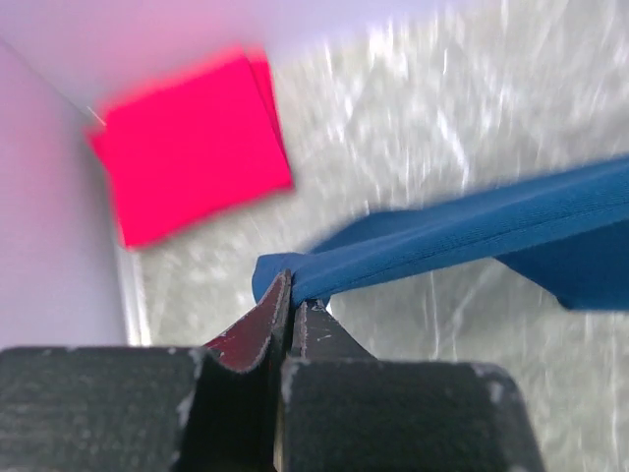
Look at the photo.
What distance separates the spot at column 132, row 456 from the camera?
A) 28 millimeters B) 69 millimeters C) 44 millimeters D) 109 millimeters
A) 28 millimeters
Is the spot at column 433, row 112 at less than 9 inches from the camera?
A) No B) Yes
A) No
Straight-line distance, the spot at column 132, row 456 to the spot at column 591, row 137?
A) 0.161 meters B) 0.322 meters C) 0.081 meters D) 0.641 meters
D) 0.641 meters
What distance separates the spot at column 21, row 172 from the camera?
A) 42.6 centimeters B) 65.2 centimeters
A) 42.6 centimeters
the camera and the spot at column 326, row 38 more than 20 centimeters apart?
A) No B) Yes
B) Yes
